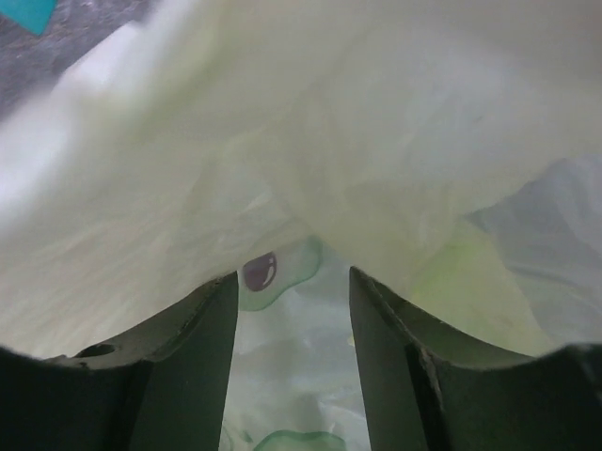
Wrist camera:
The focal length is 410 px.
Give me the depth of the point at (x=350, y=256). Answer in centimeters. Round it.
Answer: 21 centimeters
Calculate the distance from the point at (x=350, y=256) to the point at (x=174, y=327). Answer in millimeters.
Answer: 133 millimeters
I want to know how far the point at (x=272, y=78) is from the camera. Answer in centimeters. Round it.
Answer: 21 centimeters
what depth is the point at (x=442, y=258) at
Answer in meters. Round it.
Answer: 0.20 meters
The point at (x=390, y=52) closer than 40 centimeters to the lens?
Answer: yes
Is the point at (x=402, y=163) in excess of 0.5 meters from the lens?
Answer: no
